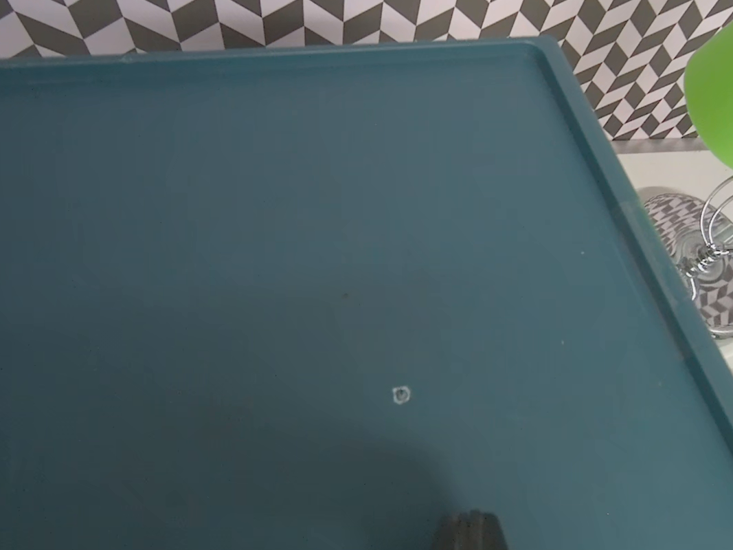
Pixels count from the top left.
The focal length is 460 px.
Input: How far into the scene is the cabinet @ column 249, row 288, counting from the camera?
A. 11.8 centimeters
B. 18.8 centimeters
Output: A
Input: Give the depth of the spot at column 692, row 381 relative to the camera.
A. 17.0 centimeters
B. 11.9 centimeters
C. 8.3 centimeters
D. 24.4 centimeters
Output: B
Input: How much distance separates the camera from the spot at column 591, row 477?
A. 6.5 centimeters
B. 10.5 centimeters
C. 17.1 centimeters
Output: B
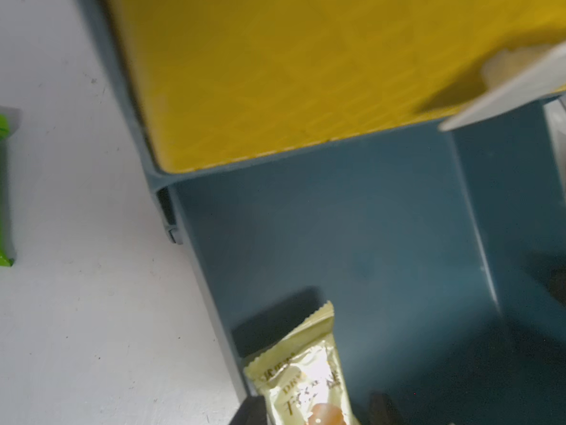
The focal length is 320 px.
Input: How far into the scene is the spot at column 453, row 232, counting from the camera?
A. 21.4 centimeters
B. 82.0 centimeters
C. 10.9 centimeters
D. 41.9 centimeters
Output: A
Input: Give the depth of the cream packet @ column 313, row 389 relative to the camera.
A. 22.9 centimeters
B. 15.8 centimeters
C. 33.2 centimeters
Output: B
Input: How much distance separates the camera from the spot at column 1, row 418?
A. 13.4 centimeters
B. 9.5 centimeters
C. 18.8 centimeters
D. 26.4 centimeters
Output: C
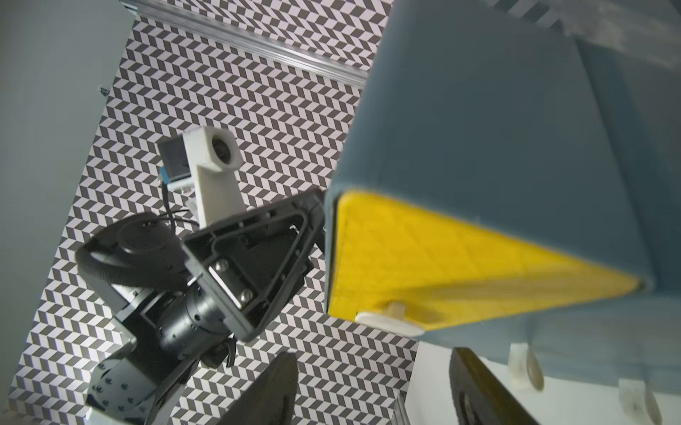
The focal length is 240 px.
Input: How far into the scene is the spot at column 307, row 387, counting from the camera?
A. 130.6 centimeters
B. 63.1 centimeters
C. 90.8 centimeters
Output: B
Input: Give the depth of the spot at column 271, row 153 relative to the camera.
A. 64.3 centimeters
B. 268.1 centimeters
C. 131.4 centimeters
Output: A
Input: How much distance separates the camera from the spot at column 171, row 396?
A. 44.1 centimeters
B. 12.9 centimeters
C. 23.8 centimeters
D. 6.9 centimeters
Output: C
